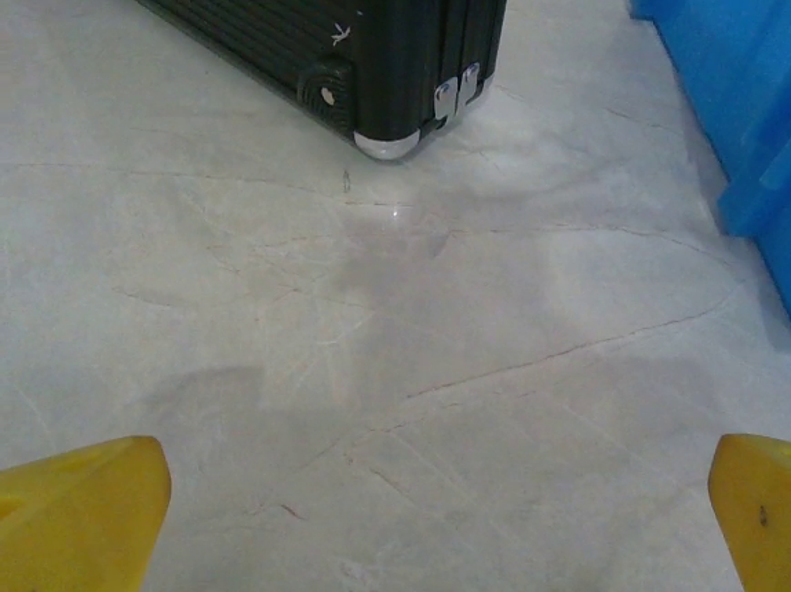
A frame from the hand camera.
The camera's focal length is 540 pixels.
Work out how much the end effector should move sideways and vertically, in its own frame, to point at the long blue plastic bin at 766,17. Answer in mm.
Right 110mm, up 68mm
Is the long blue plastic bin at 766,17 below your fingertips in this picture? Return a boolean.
False
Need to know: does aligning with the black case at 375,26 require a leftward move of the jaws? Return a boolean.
True
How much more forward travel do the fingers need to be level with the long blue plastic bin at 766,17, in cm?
Approx. 12.6cm
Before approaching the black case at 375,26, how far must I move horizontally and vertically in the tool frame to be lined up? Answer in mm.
Left 16mm, up 66mm
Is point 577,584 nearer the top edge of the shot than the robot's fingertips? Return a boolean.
False
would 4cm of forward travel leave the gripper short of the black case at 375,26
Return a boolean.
True
